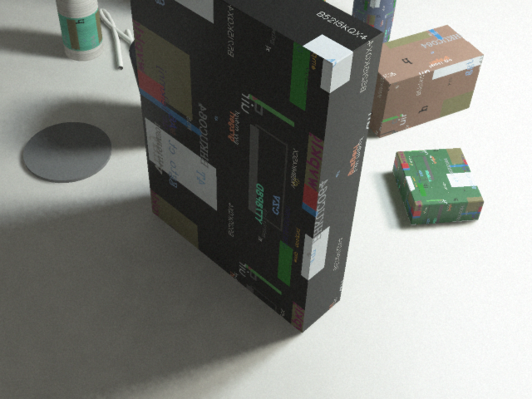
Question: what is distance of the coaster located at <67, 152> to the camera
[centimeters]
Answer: 84.5

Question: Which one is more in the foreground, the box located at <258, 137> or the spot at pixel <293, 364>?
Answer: box located at <258, 137>

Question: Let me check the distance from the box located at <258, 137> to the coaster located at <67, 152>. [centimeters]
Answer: 33.3

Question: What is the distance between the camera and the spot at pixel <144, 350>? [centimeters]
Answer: 67.9

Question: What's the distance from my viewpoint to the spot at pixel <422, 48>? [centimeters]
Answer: 87.4

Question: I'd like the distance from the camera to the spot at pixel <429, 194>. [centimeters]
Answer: 78.3

